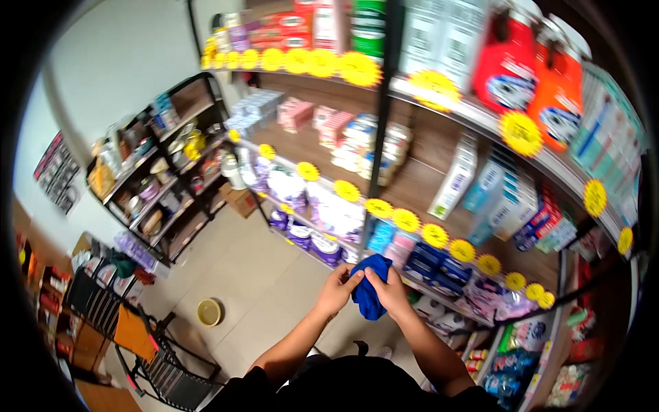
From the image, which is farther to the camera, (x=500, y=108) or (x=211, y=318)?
(x=211, y=318)

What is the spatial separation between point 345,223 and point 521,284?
2.614 feet

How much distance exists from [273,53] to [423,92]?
42.5 cm

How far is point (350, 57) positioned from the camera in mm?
358

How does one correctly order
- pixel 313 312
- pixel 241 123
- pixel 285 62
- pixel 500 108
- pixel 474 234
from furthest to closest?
pixel 241 123 → pixel 474 234 → pixel 285 62 → pixel 313 312 → pixel 500 108

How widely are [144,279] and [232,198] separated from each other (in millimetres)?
1534

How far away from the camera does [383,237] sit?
96.3 cm

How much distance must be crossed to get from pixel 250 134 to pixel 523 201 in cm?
112.7

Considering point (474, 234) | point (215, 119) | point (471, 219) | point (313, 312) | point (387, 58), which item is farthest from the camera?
point (215, 119)

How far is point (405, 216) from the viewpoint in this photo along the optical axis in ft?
2.11

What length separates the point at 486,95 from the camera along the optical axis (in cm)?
26.7

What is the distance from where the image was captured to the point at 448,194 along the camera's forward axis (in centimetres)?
54.7

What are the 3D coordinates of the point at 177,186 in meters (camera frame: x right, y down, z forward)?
(-1.400, -0.139, 1.489)

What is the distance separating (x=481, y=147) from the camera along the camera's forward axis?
53.5 cm

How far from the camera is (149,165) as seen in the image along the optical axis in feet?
3.80

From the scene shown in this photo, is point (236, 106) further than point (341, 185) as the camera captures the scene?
Yes

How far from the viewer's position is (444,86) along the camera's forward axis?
11.92 inches

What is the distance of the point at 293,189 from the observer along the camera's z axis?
1.11m

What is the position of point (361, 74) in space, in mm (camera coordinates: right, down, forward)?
(55, -266, 375)

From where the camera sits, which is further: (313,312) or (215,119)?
(215,119)

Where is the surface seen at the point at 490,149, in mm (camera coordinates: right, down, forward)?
(499, -171, 520)

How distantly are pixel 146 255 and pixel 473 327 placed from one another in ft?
8.91

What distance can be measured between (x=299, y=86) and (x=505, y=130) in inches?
36.76
